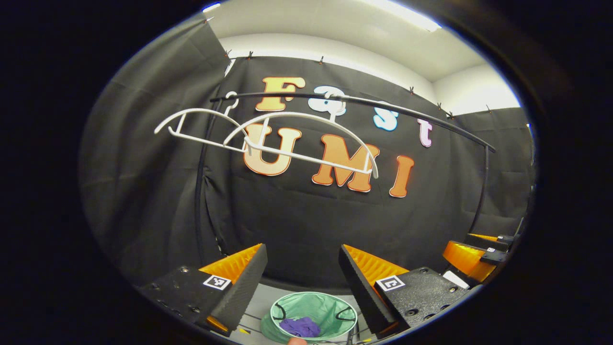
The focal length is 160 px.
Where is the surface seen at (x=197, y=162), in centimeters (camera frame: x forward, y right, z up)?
(75.1, -65.7, 9.2)

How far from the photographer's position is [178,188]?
0.607 m

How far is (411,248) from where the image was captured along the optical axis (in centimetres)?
79.8

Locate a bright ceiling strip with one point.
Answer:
(406, 12)

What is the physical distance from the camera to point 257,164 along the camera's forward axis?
80.0 centimetres

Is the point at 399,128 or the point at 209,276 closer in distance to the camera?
the point at 209,276

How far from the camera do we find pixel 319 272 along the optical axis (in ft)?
2.628

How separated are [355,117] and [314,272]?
3.711ft

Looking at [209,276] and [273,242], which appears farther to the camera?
[273,242]

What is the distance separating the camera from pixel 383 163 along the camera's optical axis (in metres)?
0.807

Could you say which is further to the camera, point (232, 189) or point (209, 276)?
point (232, 189)

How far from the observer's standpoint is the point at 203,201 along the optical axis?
0.754m

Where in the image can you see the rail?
(354, 100)

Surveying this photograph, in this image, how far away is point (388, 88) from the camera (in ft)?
2.578

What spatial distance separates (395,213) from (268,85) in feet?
3.970

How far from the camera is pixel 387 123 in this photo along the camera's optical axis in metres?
0.800

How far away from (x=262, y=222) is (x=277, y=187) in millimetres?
249

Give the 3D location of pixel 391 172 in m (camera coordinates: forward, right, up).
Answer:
(0.803, 0.499, 0.020)

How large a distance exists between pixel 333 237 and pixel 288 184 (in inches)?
16.71
